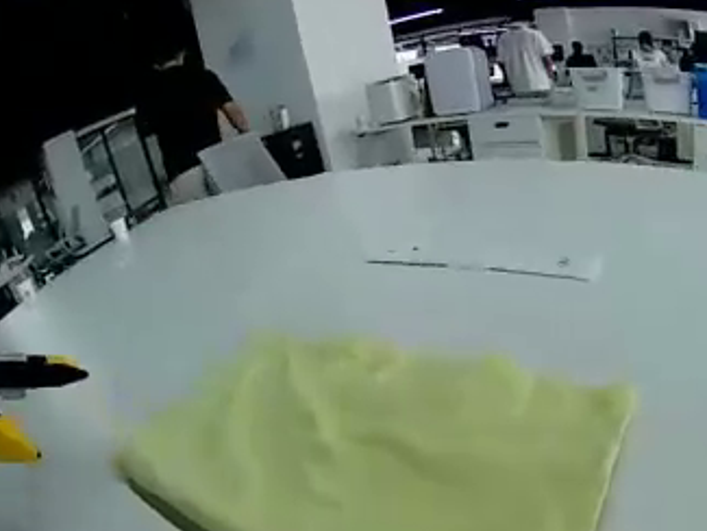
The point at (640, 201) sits six hundred forty-two millimetres from the camera.
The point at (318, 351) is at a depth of four hundred twenty-two millimetres.
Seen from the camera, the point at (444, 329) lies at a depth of four hundred twelve millimetres.
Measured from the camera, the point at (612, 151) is three thousand eight hundred twenty-three millimetres away.
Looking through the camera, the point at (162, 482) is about three hundred twelve millimetres away.
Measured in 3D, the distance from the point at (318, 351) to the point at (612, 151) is four thousand three hundred sixty-seven millimetres.
